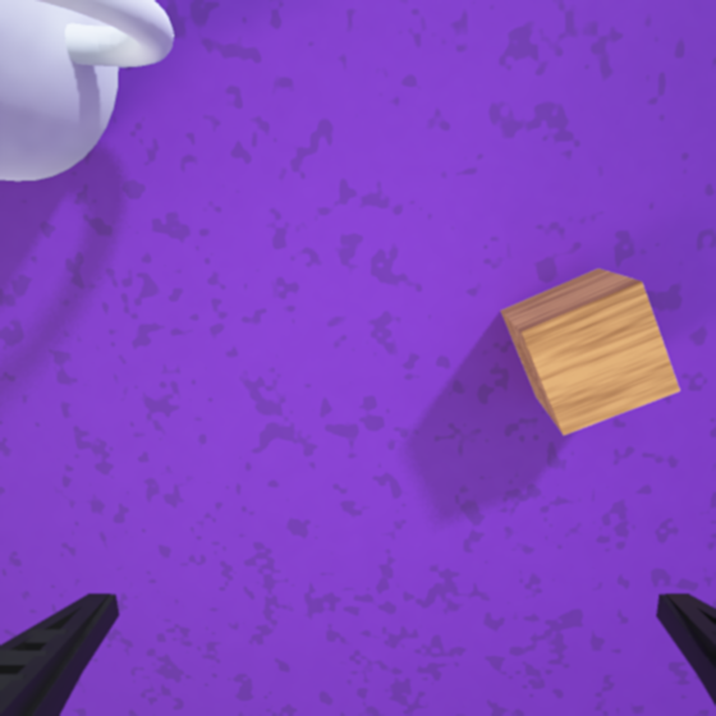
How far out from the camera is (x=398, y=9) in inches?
6.67

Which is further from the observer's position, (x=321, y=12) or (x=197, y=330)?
(x=197, y=330)

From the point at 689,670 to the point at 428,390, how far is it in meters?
0.160

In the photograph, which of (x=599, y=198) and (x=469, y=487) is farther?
(x=469, y=487)

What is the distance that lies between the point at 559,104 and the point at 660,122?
3.2cm

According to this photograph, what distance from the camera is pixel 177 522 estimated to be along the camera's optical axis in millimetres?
223

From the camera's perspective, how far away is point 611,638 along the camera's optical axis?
0.729 feet

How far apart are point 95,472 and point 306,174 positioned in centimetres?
14.3

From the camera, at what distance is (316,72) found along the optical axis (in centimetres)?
17.6

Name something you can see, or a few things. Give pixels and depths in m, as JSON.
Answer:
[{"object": "block", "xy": [591, 349], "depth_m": 0.158}]

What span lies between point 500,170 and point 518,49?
1.40 inches

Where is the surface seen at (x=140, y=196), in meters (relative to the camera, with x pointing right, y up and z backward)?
(-0.075, 0.056, -0.190)

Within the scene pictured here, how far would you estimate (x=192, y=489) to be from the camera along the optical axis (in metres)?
0.219

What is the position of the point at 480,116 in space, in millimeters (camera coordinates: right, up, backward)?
(39, 77, -176)

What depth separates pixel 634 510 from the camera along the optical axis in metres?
0.207

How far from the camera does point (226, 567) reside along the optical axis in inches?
8.94

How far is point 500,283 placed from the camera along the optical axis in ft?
0.619
